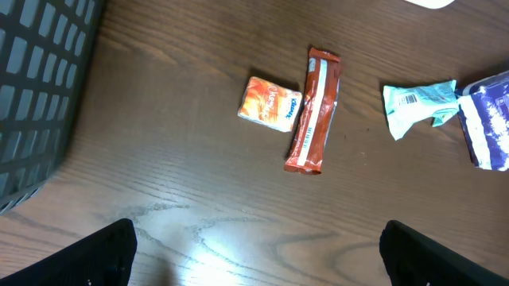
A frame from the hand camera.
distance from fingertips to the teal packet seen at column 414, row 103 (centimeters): 36
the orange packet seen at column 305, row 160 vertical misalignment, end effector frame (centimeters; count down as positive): 10
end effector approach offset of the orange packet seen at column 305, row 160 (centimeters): 23
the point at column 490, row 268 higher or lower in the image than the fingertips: lower
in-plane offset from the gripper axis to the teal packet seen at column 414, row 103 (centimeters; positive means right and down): [22, 4]
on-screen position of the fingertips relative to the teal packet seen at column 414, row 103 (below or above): below
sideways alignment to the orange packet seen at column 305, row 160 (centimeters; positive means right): 7
